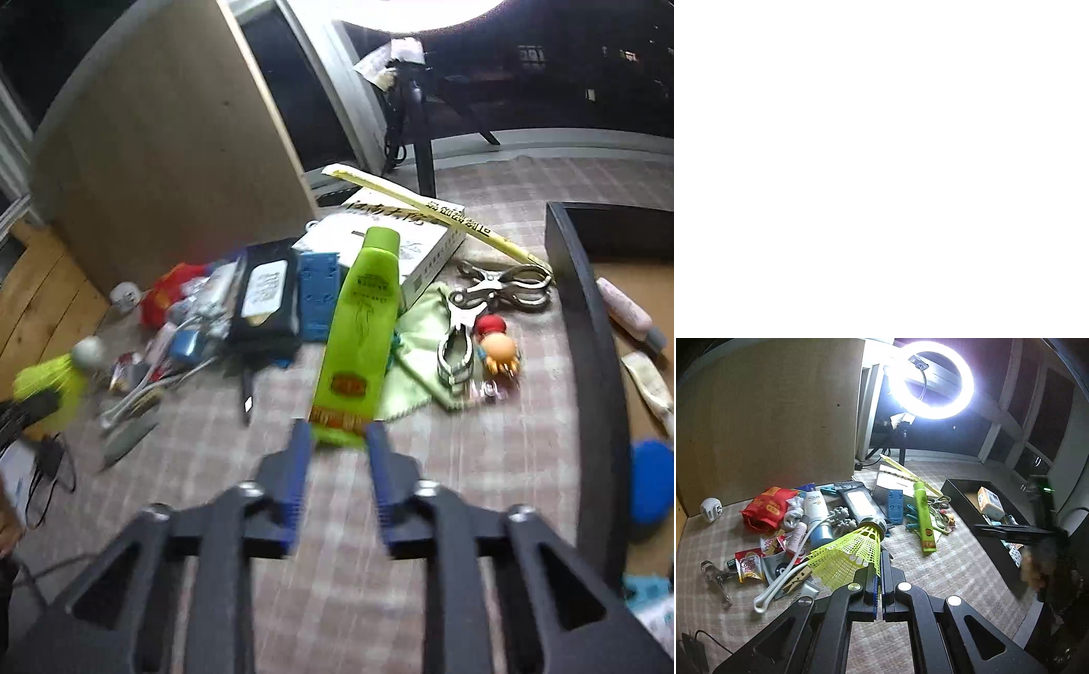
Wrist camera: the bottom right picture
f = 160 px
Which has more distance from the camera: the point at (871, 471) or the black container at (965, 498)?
That would be the point at (871, 471).

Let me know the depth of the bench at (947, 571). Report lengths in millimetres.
Estimated at 280mm.

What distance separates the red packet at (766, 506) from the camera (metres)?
Maybe 0.251m.

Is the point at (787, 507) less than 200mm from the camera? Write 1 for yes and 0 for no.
0

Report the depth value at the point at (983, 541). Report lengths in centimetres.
Depth: 34.1cm.

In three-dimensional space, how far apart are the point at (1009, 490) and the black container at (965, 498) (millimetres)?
My estimate is 676mm.

